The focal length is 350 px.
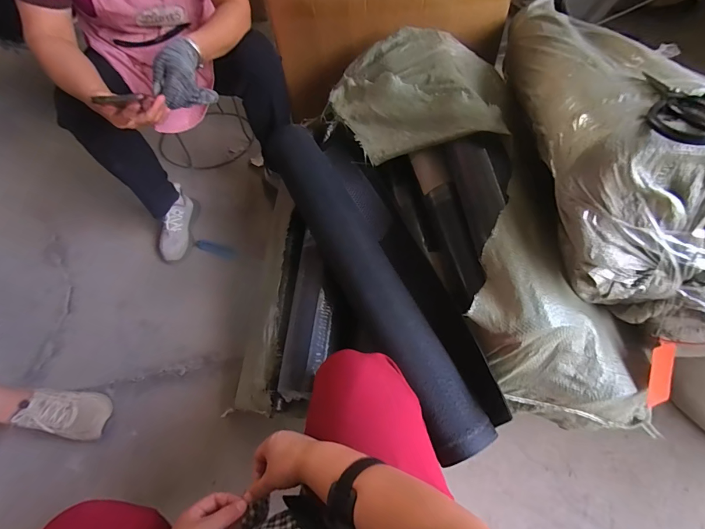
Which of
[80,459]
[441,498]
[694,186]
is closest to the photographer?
[441,498]

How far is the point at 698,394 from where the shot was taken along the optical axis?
820 millimetres

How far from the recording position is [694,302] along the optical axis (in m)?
0.53

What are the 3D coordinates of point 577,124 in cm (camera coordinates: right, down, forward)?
(31.2, -19.4, 49.0)

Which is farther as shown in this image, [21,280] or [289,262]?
[21,280]

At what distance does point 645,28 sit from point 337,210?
6.986 ft

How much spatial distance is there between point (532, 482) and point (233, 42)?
3.949 ft

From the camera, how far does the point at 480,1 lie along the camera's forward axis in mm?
909

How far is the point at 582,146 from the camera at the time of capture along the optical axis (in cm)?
46.2

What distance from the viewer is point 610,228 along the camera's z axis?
48.8 cm

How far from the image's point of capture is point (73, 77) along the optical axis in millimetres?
679

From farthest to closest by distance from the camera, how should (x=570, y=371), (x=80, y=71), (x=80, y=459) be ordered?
(x=80, y=459), (x=80, y=71), (x=570, y=371)

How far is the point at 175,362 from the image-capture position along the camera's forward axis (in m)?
0.94

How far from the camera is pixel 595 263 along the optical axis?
1.654 feet

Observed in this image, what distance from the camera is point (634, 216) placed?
47.3cm

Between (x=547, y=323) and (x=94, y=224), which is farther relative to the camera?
(x=94, y=224)

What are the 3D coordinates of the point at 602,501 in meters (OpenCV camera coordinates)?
(0.541, 0.514, 0.763)

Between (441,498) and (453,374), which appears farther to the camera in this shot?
(453,374)

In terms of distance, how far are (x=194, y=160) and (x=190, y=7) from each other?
675mm

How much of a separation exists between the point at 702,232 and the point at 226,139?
1.52 meters

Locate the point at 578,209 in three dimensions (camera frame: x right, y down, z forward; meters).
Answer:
(0.320, -0.078, 0.499)

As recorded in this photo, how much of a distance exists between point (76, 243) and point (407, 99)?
1.09 meters

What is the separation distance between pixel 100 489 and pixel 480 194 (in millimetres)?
1035
